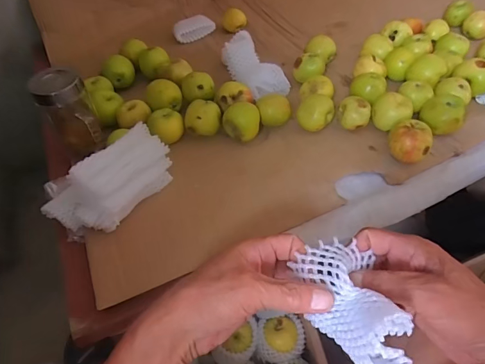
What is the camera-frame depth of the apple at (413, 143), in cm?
54.1
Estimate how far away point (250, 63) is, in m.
0.677
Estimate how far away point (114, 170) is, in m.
0.462
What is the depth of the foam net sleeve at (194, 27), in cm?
84.4
